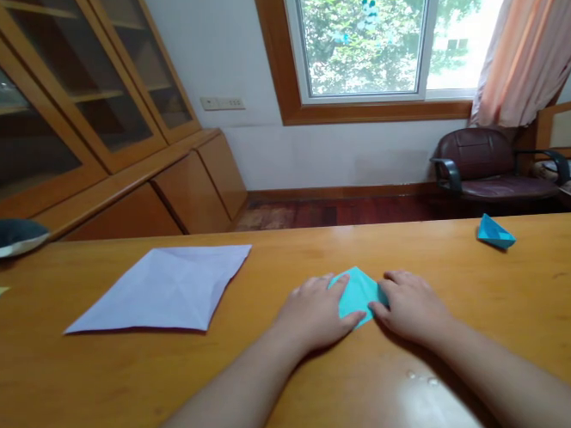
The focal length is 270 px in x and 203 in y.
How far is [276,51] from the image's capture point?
1348 millimetres

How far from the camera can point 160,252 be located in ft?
2.111

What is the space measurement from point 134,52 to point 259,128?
2.357 ft

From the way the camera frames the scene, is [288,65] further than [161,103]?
No

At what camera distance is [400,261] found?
1.598ft

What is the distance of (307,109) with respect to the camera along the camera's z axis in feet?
5.121

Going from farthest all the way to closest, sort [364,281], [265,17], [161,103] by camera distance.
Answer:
[161,103], [265,17], [364,281]

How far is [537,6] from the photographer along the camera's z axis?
0.881 m

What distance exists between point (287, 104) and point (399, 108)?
0.678 metres

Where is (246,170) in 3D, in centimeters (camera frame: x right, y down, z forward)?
(-27.5, -43.7, 209.6)

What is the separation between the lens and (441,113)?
1.452m

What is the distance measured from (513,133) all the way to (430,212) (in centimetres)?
83.1

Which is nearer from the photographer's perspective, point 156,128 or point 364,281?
point 364,281

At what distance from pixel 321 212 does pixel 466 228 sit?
4.535 feet

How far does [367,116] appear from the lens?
5.065ft

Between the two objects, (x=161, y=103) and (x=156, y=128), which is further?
(x=161, y=103)

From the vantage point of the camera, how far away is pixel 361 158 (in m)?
1.783

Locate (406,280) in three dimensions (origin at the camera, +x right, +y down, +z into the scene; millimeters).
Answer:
(184, 137, 395)

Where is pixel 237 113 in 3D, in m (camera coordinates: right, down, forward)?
(-0.276, -0.812, 1.665)

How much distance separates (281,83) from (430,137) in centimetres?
101.6

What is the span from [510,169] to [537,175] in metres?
0.154

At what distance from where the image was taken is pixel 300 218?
186.8cm

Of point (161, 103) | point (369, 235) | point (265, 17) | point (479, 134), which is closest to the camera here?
point (369, 235)
